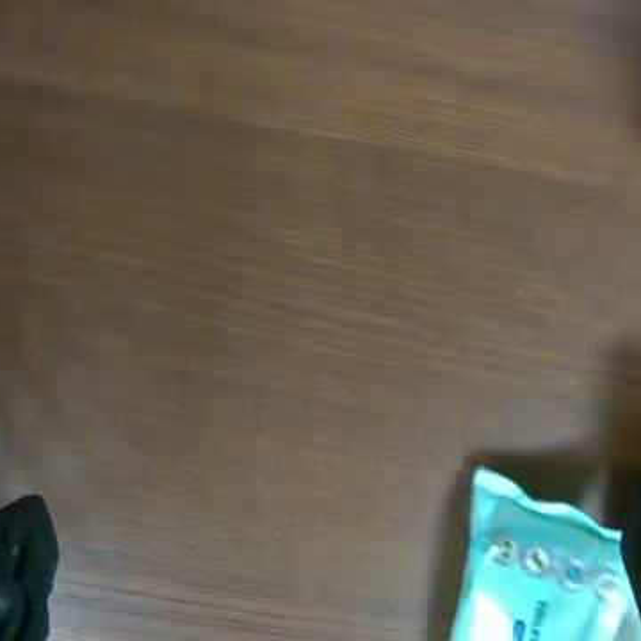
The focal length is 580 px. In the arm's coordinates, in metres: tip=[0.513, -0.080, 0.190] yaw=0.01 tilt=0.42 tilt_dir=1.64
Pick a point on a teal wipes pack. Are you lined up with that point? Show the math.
Teal wipes pack: pixel (545, 593)
Going straight down, the gripper lands at: (351, 372)
Offset right in the image ≈ 0.089 m
Offset up in the image ≈ -0.096 m
Image right, in the arm's axes = (cos(yaw), sin(yaw)) = (cos(0.01), sin(0.01)) = (1.000, 0.010)
Image up, in the arm's axes = (-sin(yaw), cos(yaw)) = (-0.010, 1.000)
Move = offset right · image right + offset up · image up = 0.089 · (1.000, 0.010) + (-0.096) · (-0.010, 1.000) = (0.090, -0.095) m
New position = tip + move = (0.513, -0.080) + (0.090, -0.095) = (0.603, -0.175) m
Length of the move = √(0.090² + (-0.095)²) = 0.131 m
Lined up (within 0.02 m)? 0.131 ≥ 0.02, so no
